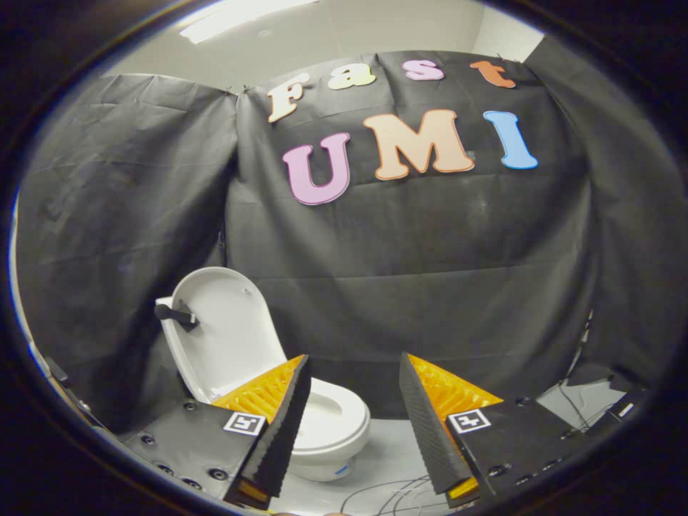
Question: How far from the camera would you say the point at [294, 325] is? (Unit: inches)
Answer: That's 35.8in.

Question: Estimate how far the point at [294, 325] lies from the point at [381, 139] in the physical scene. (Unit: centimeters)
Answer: That's roughly 89.1cm.

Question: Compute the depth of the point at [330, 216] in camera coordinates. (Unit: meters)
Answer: About 0.844m from the camera.

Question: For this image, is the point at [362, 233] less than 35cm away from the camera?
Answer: No

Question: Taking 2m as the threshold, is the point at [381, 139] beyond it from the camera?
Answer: No

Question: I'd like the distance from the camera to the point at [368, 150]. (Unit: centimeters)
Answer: I'd estimate 77.3cm.

